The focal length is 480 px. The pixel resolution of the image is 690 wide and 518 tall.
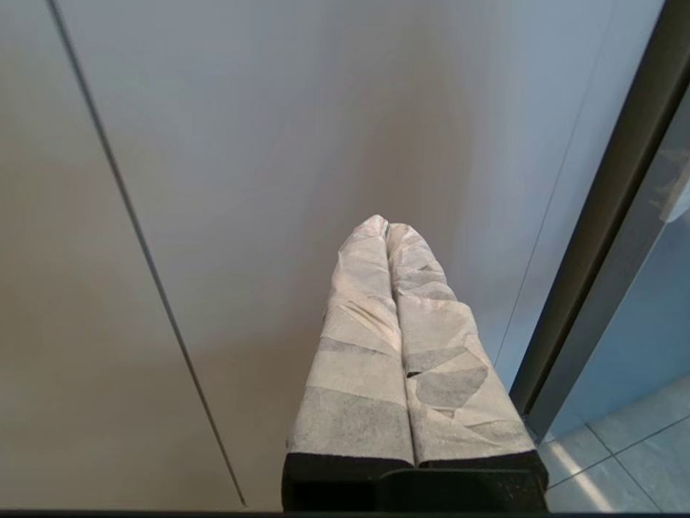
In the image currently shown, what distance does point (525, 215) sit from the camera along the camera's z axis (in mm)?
591

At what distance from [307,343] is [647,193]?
1.473 ft

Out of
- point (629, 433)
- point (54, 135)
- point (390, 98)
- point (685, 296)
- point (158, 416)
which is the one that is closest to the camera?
point (54, 135)

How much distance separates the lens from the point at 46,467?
508 mm

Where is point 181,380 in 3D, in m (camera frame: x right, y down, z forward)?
(-0.177, 0.131, 0.513)

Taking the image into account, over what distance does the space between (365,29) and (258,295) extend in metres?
0.262

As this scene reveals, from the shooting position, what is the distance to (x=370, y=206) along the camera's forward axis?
0.470m

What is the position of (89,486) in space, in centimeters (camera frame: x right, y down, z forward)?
(-30.5, 27.1, 56.3)

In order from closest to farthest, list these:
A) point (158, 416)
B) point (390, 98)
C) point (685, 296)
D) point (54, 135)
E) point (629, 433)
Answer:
point (54, 135) → point (390, 98) → point (158, 416) → point (685, 296) → point (629, 433)

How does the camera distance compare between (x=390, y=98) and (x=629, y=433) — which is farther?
(x=629, y=433)

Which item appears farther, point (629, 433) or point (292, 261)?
point (629, 433)

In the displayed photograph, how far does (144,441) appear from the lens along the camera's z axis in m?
0.553

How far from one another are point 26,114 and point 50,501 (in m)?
0.462

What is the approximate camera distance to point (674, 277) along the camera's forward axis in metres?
0.672

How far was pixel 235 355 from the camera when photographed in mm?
525

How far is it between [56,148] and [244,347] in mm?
280

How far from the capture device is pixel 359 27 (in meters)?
0.354

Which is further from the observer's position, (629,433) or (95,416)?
(629,433)

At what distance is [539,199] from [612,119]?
0.117 m

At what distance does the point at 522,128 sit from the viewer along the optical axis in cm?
49.2

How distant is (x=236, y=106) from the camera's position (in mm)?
352

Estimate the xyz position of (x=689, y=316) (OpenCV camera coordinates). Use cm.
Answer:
(58.4, 9.7, 80.5)

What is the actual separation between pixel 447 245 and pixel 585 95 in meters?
0.213
